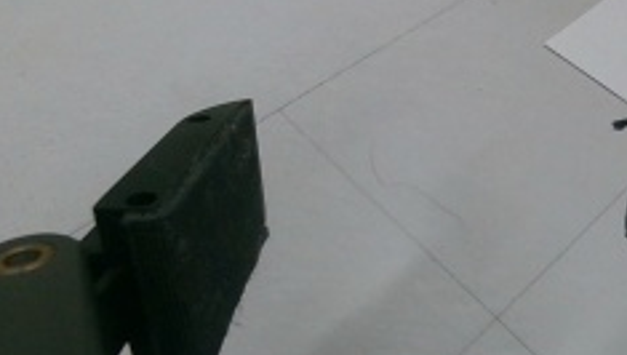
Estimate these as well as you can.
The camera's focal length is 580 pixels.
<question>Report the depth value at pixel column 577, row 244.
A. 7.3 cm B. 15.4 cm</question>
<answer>B. 15.4 cm</answer>
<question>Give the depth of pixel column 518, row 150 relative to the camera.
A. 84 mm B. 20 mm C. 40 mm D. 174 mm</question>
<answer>D. 174 mm</answer>
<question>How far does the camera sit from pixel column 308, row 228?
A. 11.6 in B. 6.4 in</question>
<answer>B. 6.4 in</answer>
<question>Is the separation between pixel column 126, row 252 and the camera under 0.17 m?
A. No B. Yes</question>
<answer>B. Yes</answer>
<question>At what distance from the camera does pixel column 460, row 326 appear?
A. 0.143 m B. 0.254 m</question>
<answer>A. 0.143 m</answer>
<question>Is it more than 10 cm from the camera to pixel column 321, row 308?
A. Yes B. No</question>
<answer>A. Yes</answer>
